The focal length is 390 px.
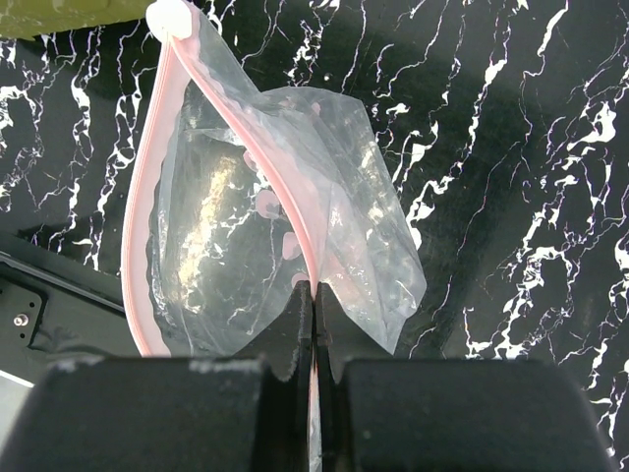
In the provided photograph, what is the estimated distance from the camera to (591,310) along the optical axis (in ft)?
1.347

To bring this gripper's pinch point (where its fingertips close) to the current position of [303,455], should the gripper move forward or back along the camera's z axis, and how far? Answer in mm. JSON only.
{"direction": "back", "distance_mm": 77}

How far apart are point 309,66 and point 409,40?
10.5 cm

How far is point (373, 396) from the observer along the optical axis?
1.28 inches

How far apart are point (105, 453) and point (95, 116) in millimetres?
473

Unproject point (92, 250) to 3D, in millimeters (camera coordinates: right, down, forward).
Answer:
(-257, 11, 435)

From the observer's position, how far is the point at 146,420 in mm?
31

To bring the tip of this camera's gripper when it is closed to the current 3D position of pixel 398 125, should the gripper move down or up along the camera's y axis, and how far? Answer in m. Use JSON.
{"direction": "up", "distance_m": 0.139}

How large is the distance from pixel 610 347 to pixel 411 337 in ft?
0.709

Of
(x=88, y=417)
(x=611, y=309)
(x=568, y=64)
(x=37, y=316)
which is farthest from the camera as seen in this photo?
(x=37, y=316)

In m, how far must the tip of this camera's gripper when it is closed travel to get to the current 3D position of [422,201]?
0.288

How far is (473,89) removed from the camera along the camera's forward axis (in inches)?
15.39

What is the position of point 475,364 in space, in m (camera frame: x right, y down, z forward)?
(0.014, 0.011, 0.034)

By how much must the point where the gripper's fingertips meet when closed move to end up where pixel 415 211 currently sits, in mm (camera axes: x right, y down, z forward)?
(105, -49, 260)

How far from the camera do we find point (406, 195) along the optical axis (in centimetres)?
40.7

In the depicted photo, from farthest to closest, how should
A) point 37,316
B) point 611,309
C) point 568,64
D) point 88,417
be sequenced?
point 37,316 > point 611,309 > point 568,64 > point 88,417

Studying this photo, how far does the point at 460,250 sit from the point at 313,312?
33.4cm

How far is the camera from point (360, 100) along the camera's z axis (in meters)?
0.398

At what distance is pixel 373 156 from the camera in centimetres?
40.2

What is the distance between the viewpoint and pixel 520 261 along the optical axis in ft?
1.342

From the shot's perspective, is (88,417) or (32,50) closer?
(88,417)

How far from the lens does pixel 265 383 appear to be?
40 mm

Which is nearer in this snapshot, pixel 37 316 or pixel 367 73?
pixel 367 73

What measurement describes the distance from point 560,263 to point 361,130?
0.255 meters

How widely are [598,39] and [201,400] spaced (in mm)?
498

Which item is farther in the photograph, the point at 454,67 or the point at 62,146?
the point at 62,146

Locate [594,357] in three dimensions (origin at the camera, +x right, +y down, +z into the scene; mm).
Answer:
(302, 128, 417)
